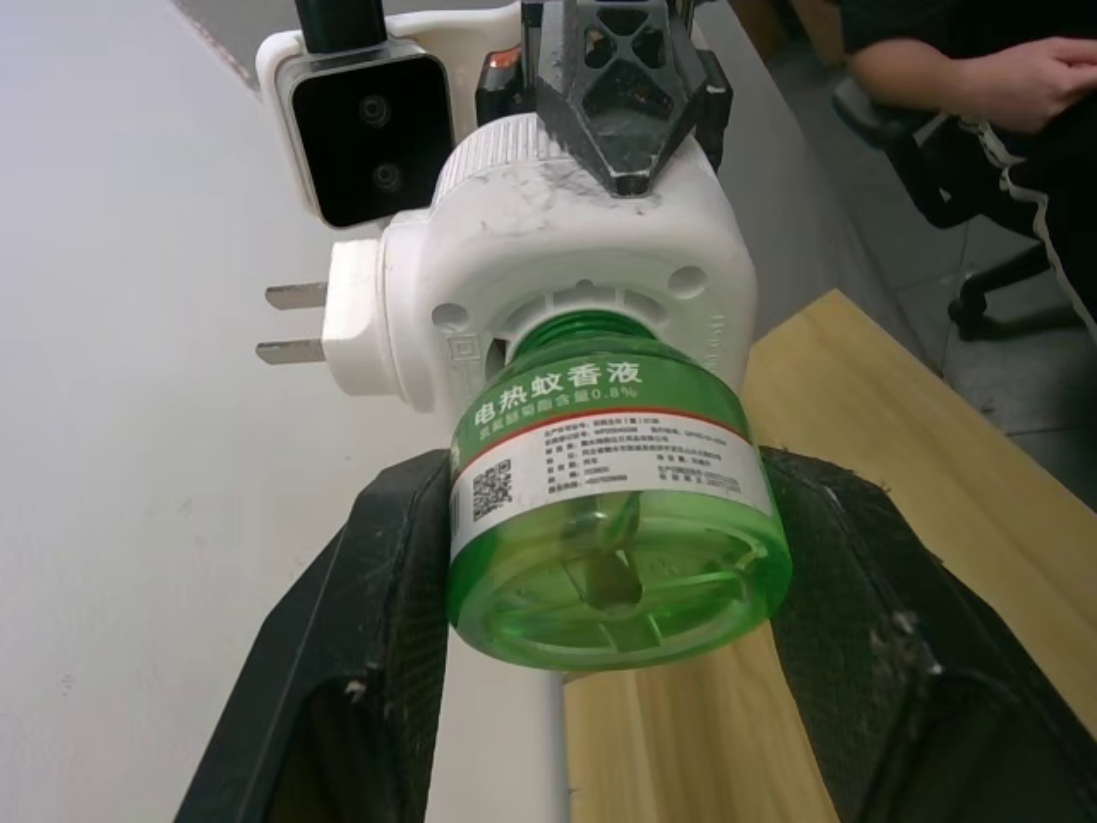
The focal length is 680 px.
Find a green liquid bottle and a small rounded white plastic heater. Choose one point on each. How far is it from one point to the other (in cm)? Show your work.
Green liquid bottle: at (611, 515), depth ≈ 6.9 cm
Small rounded white plastic heater: at (593, 239), depth ≈ 9.5 cm
Offset across the image ≈ 3.5 cm
Depth offset = 9.5 - 6.9 = 2.6 cm
Total distance = √(offset across the image² + depth offset²) = √(3.5² + 2.6²) = 4.4 cm
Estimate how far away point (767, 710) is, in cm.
33.5
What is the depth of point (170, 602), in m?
0.276
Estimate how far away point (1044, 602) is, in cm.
28.5
